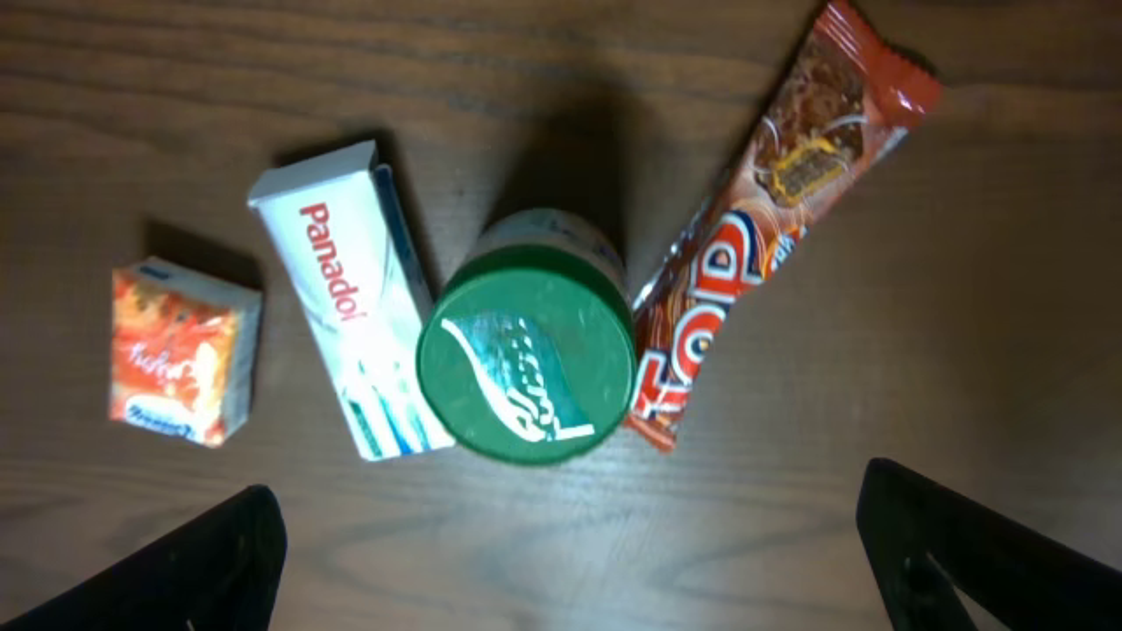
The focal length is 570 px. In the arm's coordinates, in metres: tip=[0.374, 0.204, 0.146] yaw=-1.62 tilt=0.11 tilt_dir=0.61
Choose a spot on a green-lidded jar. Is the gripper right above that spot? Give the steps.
Green-lidded jar: pixel (526, 361)
Where the gripper would land: (573, 353)
Offset right in the image ≈ -0.014 m
Offset up in the image ≈ -0.003 m
Image right, in the arm's axes = (cos(yaw), sin(yaw)) = (cos(-1.62), sin(-1.62)) = (-0.049, -0.999)
Image up, in the arm's axes = (-sin(yaw), cos(yaw)) = (0.999, -0.049)
Move = offset right · image right + offset up · image up = -0.014 · (-0.049, -0.999) + (-0.003) · (0.999, -0.049) = (-0.002, 0.014) m
New position = tip + move = (0.374, 0.204) + (-0.002, 0.014) = (0.372, 0.218) m
Distance to move = √((-0.002)² + 0.014²) = 0.014 m
Lined up (within 0.02 m)? 0.014 < 0.02, so yes
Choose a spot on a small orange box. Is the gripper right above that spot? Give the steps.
Small orange box: pixel (181, 354)
Where the gripper would land: (573, 353)
Offset right in the image ≈ -0.164 m
Offset up in the image ≈ -0.031 m
Image right, in the arm's axes = (cos(yaw), sin(yaw)) = (cos(-1.62), sin(-1.62)) = (-0.049, -0.999)
Image up, in the arm's axes = (-sin(yaw), cos(yaw)) = (0.999, -0.049)
Move = offset right · image right + offset up · image up = -0.164 · (-0.049, -0.999) + (-0.031) · (0.999, -0.049) = (-0.023, 0.165) m
New position = tip + move = (0.374, 0.204) + (-0.023, 0.165) = (0.351, 0.369) m
Distance to move = √((-0.023)² + 0.165²) = 0.167 m
Lined up (within 0.02 m)? 0.167 ≥ 0.02, so no
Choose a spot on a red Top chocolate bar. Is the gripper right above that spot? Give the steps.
Red Top chocolate bar: pixel (774, 221)
Where the gripper would land: (573, 353)
Offset right in the image ≈ 0.068 m
Offset up in the image ≈ 0.028 m
Image right, in the arm's axes = (cos(yaw), sin(yaw)) = (cos(-1.62), sin(-1.62)) = (-0.049, -0.999)
Image up, in the arm's axes = (-sin(yaw), cos(yaw)) = (0.999, -0.049)
Move = offset right · image right + offset up · image up = 0.068 · (-0.049, -0.999) + 0.028 · (0.999, -0.049) = (0.025, -0.069) m
New position = tip + move = (0.374, 0.204) + (0.025, -0.069) = (0.399, 0.135) m
Distance to move = √(0.025² + (-0.069)²) = 0.073 m
Lined up (within 0.02 m)? 0.073 ≥ 0.02, so no
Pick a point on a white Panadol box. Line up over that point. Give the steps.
White Panadol box: pixel (346, 298)
Where the gripper would land: (573, 353)
Offset right in the image ≈ -0.093 m
Offset up in the image ≈ -0.006 m, ignoring height (the point only appears above the landing spot because of the viewpoint)
Image right, in the arm's axes = (cos(yaw), sin(yaw)) = (cos(-1.62), sin(-1.62)) = (-0.049, -0.999)
Image up, in the arm's axes = (-sin(yaw), cos(yaw)) = (0.999, -0.049)
Move = offset right · image right + offset up · image up = -0.093 · (-0.049, -0.999) + (-0.006) · (0.999, -0.049) = (-0.001, 0.093) m
New position = tip + move = (0.374, 0.204) + (-0.001, 0.093) = (0.373, 0.297) m
Distance to move = √((-0.001)² + 0.093²) = 0.093 m
Lined up before moving (within 0.02 m)? 0.093 ≥ 0.02, so no
